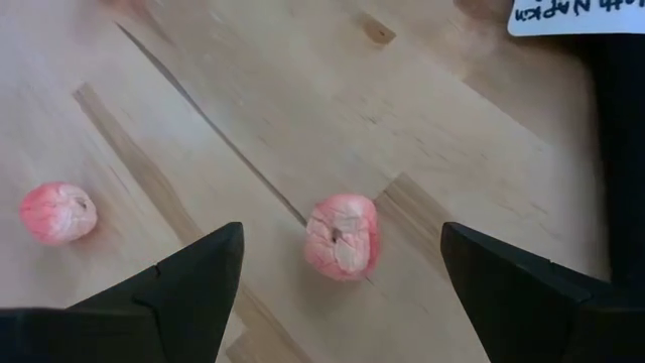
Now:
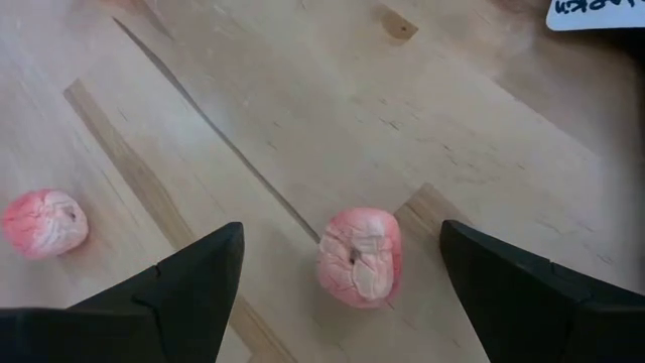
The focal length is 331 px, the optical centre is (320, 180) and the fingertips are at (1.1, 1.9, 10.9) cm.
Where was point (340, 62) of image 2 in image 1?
[325, 64]
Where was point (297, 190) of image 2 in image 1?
[287, 180]
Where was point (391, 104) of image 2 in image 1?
[370, 102]
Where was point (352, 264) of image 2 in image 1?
[334, 242]
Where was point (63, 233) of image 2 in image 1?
[76, 221]
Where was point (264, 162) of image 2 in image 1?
[258, 157]
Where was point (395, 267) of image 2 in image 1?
[371, 244]
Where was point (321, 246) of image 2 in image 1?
[308, 228]
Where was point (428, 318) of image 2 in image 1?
[403, 289]
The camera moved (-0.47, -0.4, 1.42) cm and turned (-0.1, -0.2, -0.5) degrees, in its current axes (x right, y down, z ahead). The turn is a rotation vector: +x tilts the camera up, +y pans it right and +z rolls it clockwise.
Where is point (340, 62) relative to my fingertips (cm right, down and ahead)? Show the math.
Same point in image 1: (325, 64)
Lens distortion: small
Corrected for the turn = (325, 64) rotated by (0.1, 0.2, 0.5) degrees = (327, 63)
Disparity in x = 327 - 340 = -13 px
Pixels from centre = 327 - 320 = 7 px
Depth = (focal length · move right - pixels from centre · move ahead) / disparity = (331 · (-0.47) - 7 · 1.42) / (-13) = (-155.57 - 9.94) / (-13) = -165.51 / (-13) = 12.7 cm
Right of the camera = (x - centre x) · depth / focal length = (340 - 320) · 12.7 / 331 = 0.8 cm
Down from the camera = (y - centre y) · depth / focal length = (62 - 180) · 12.7 / 331 = -4.5 cm
Offset = (right, down, depth) - fingertips = (0.8, -4.5, 12.7) - (1.1, 1.9, 10.9) = (-0.3, -6.4, 1.8) cm
Between the fingers? no
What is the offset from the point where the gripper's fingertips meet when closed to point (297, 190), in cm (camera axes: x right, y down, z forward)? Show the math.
Same point in image 1: (287, 180)
Lens distortion: small
Corrected for the turn = (287, 180) rotated by (0.1, 0.2, 0.5) degrees = (288, 179)
Disparity in y = 179 - 190 = -11 px
Pixels from centre = 179 - 180 = -1 px
Depth = (focal length · move down - pixels from centre · move ahead) / disparity = (331 · (-0.4) - (-1) · 1.42) / (-11) = (-132.4 - (-1.42)) / (-11) = -130.98 / (-11) = 11.9 cm
Right of the camera = (x - centre x) · depth / focal length = (297 - 320) · 11.9 / 331 = -0.8 cm
Down from the camera = (y - centre y) · depth / focal length = (190 - 180) · 11.9 / 331 = 0.4 cm
Offset = (right, down, depth) - fingertips = (-0.8, 0.4, 11.9) - (1.1, 1.9, 10.9) = (-1.9, -1.5, 1.0) cm
Between the fingers? maybe
